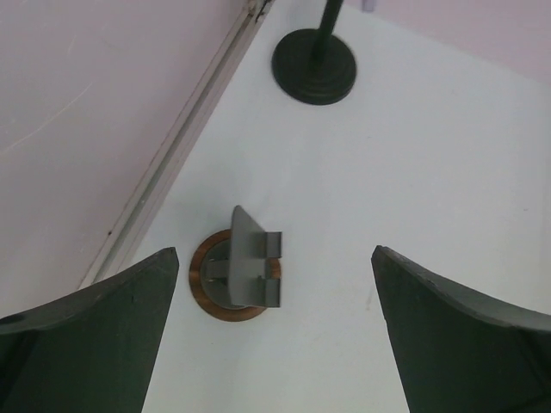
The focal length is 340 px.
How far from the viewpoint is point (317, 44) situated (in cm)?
41.0

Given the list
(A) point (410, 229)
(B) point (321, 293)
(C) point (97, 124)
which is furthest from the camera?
(A) point (410, 229)

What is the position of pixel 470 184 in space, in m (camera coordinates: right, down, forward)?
(0.239, -0.031, 0.415)

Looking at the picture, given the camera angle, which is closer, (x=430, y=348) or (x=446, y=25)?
(x=430, y=348)

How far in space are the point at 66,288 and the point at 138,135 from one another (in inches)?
6.75

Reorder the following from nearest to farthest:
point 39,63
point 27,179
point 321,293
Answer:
point 39,63
point 27,179
point 321,293

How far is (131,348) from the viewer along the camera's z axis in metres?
0.11

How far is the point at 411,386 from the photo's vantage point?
0.11m

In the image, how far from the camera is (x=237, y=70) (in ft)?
1.42

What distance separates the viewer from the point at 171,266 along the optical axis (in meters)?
0.15

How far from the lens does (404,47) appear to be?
0.47 metres

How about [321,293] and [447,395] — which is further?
[321,293]

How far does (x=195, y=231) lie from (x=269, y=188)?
3.73 inches

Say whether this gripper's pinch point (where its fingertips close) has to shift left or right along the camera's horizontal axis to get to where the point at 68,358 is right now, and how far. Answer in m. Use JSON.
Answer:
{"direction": "left", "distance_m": 0.045}

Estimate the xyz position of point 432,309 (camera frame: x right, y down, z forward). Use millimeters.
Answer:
(43, 28, 92)

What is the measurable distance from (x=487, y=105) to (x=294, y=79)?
271 mm

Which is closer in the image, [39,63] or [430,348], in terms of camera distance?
[430,348]

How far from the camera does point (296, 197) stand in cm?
38.3

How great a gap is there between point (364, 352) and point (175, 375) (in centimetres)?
18.6

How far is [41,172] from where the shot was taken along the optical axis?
0.799ft

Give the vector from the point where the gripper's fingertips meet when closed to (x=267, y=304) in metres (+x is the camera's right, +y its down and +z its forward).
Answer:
(-0.008, 0.066, 0.146)

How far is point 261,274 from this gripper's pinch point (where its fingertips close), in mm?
149

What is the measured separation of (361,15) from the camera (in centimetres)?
48.5

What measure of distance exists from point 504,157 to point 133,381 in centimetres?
48.9

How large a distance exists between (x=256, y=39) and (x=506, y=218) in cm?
39.4

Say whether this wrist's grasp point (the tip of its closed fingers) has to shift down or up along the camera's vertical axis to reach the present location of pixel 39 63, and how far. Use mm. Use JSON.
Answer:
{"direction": "up", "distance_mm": 108}

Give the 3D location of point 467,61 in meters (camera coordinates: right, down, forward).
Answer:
(0.273, -0.213, 0.481)
